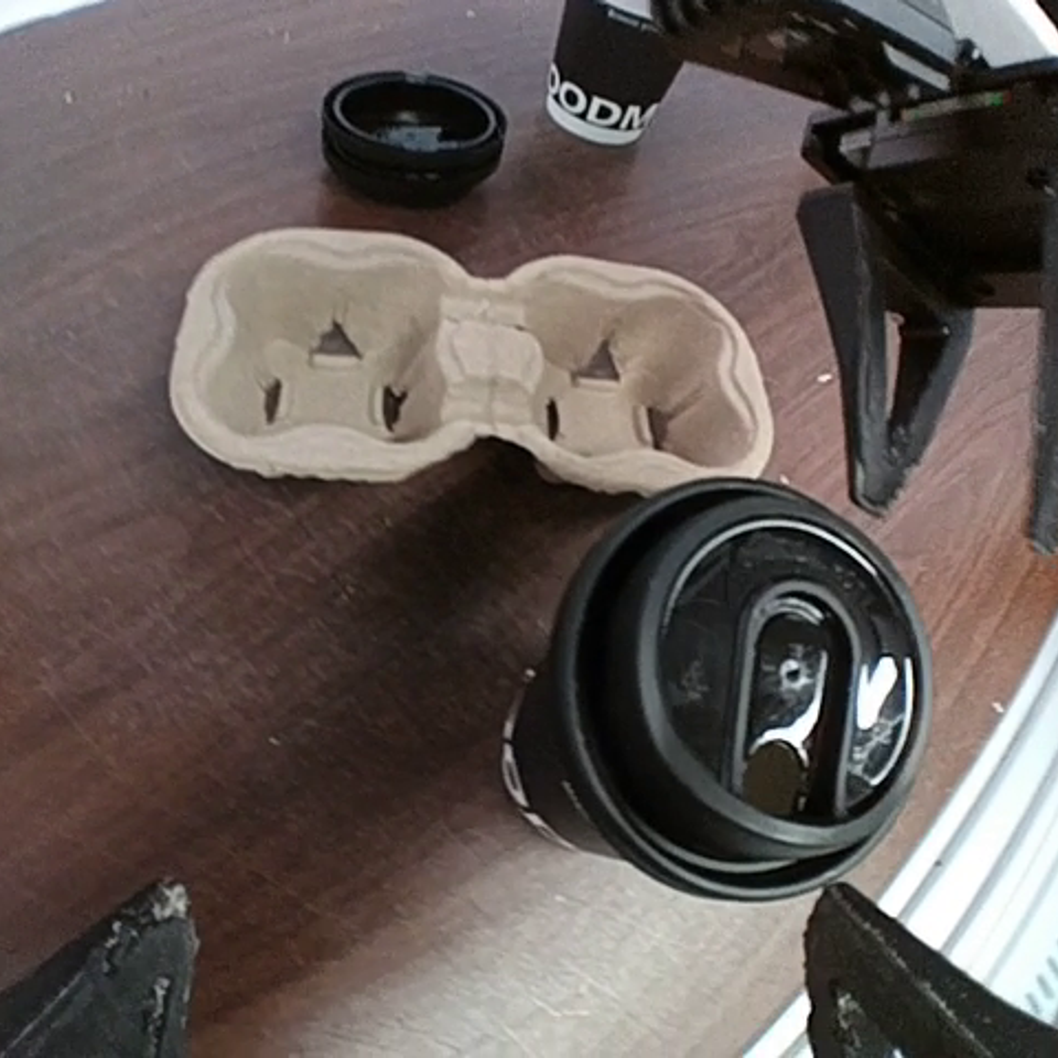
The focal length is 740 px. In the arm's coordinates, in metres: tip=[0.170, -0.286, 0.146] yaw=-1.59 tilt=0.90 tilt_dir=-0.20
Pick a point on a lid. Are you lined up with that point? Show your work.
Lid: at (408, 137)
Spot straight below the gripper: (404, 908)
Offset right in the image ≈ -0.024 m
Offset up in the image ≈ 0.332 m
Image right, in the arm's axes = (cos(yaw), sin(yaw)) = (cos(-1.59), sin(-1.59)) = (-0.019, -1.000)
Image up, in the arm's axes = (-sin(yaw), cos(yaw)) = (1.000, -0.019)
Move = offset right · image right + offset up · image up = -0.024 · (-0.019, -1.000) + 0.332 · (1.000, -0.019) = (0.332, 0.018) m
Target = tip + move = (0.170, -0.286) + (0.332, 0.018) = (0.502, -0.268) m
Length of the move = √(0.332² + 0.018²) = 0.332 m
Lined up (within 0.02 m)? 0.332 ≥ 0.02, so no
